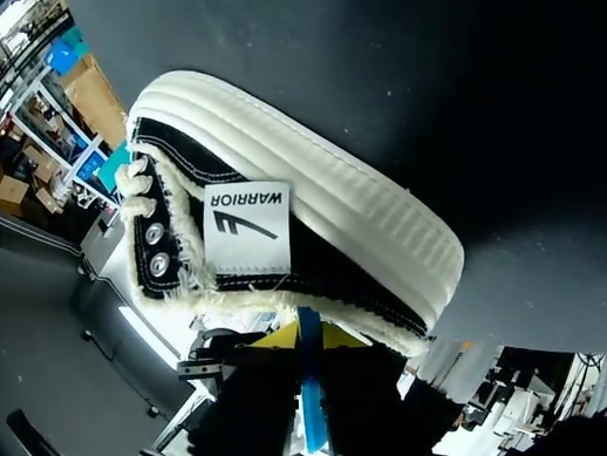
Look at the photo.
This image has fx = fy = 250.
excess range of the spot at pixel (94, 237) relative to the spot at pixel (466, 239): 2.33 meters.
the spot at pixel (438, 257) distance from viewpoint: 0.09 meters.
the spot at pixel (108, 320) / the spot at pixel (123, 151) distance: 2.94 meters.
the spot at pixel (108, 320) z-depth: 2.14 meters.
lens-to-spot at pixel (279, 130) distance: 0.10 meters.
depth to the spot at pixel (100, 251): 2.40 meters.
the spot at pixel (123, 151) depth: 0.41 meters.
